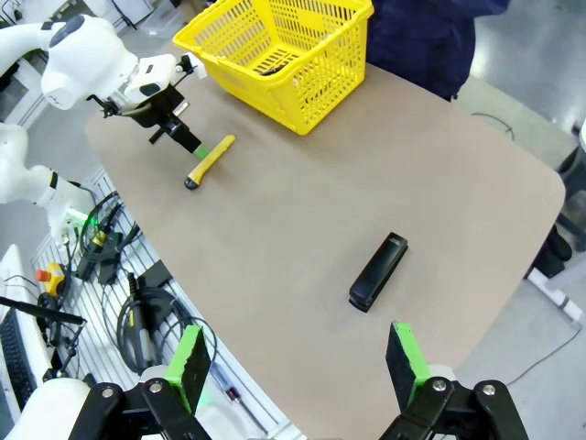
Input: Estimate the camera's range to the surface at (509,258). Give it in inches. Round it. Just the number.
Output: 16
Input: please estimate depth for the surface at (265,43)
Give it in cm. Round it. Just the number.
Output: 72
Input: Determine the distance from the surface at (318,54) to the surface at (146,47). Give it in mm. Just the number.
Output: 2941
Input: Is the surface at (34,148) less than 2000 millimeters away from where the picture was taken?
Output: no
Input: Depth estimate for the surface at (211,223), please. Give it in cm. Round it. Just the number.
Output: 66
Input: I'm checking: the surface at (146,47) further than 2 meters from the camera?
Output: yes
